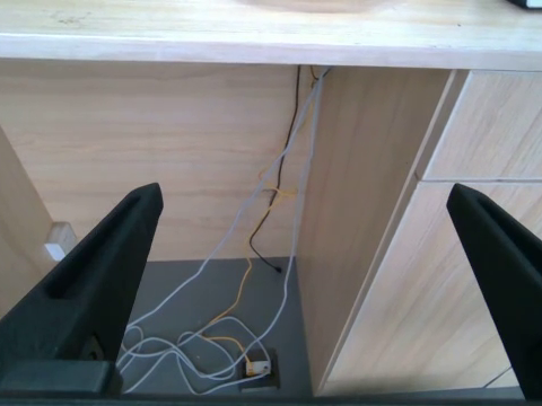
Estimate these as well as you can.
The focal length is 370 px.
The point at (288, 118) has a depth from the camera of 93.2 cm.
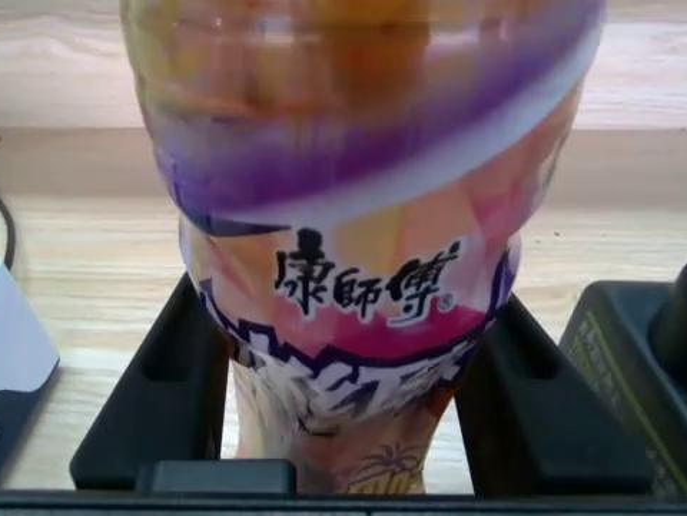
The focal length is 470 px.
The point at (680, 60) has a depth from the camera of 40.6 cm.
